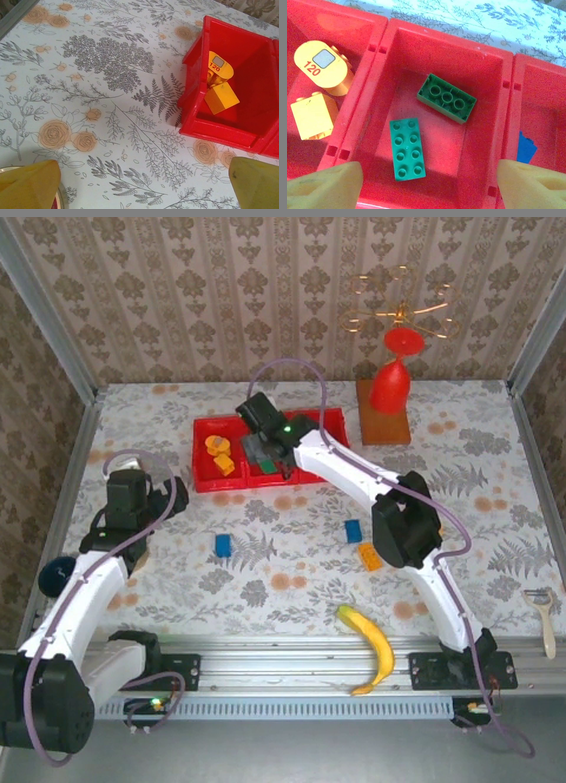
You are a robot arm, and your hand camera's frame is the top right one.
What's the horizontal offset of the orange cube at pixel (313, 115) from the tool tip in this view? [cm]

11.5 cm left.

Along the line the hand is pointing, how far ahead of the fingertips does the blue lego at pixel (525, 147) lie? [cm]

Around 7.4 cm.

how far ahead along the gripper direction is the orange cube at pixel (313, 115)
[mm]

Around 80 mm.

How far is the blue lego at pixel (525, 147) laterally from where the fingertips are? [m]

0.104 m right.

